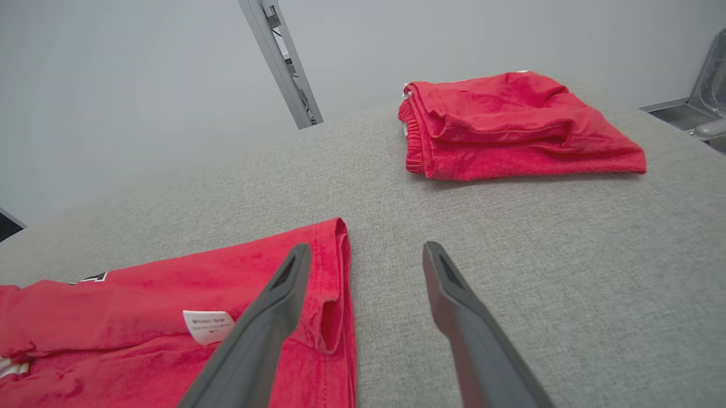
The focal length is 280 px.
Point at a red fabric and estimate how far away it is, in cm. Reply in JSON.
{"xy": [502, 125], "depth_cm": 20.0}
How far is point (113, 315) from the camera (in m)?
0.185
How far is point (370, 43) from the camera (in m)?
0.595
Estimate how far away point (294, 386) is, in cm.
14.7
